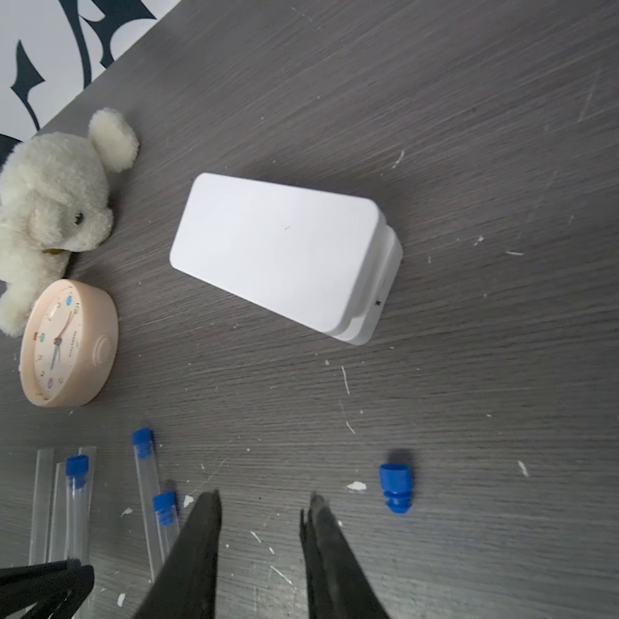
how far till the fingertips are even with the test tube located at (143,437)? 159 mm
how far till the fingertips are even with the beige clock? 232 mm
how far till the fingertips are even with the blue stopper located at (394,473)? 64 mm
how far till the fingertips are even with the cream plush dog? 251 mm
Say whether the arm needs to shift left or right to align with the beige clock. left
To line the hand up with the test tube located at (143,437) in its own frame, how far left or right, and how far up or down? left by 113 mm and down by 135 mm
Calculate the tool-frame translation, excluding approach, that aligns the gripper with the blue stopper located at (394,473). right by 62 mm and down by 63 mm
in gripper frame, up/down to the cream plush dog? up by 6 mm
